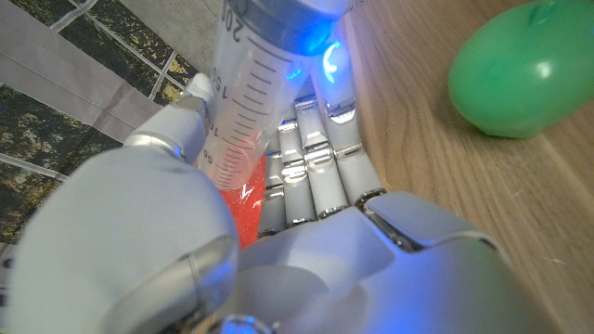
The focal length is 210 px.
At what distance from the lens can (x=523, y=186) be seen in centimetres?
14.1

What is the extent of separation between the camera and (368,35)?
1.064 ft

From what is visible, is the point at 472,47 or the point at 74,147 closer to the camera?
the point at 472,47

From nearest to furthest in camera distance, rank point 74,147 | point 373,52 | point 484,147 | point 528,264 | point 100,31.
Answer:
1. point 528,264
2. point 484,147
3. point 373,52
4. point 74,147
5. point 100,31

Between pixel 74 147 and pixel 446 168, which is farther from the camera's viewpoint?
pixel 74 147

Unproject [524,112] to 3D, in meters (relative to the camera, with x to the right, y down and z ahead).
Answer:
(0.137, -0.032, 0.122)

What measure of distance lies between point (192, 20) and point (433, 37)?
0.67m

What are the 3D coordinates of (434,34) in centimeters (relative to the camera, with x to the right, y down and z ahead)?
(16.9, -15.0, 24.7)

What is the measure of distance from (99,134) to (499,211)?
2.137ft

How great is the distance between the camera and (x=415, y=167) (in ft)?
0.62

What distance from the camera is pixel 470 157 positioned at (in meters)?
0.17

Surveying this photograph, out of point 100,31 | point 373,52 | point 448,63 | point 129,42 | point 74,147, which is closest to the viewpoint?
point 448,63

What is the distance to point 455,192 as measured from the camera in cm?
16.2

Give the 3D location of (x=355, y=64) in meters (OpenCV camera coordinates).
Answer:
(0.094, -0.147, 0.310)

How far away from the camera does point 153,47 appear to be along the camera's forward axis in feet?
2.07

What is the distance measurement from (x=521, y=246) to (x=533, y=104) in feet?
0.26

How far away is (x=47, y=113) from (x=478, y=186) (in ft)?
2.16

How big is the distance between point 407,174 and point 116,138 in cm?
59.0

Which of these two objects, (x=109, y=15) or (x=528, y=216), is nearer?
(x=528, y=216)

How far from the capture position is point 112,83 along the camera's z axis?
1.650 ft

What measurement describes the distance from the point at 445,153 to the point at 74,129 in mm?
623

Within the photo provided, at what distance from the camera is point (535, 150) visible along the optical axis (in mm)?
146

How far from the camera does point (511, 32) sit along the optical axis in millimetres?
119
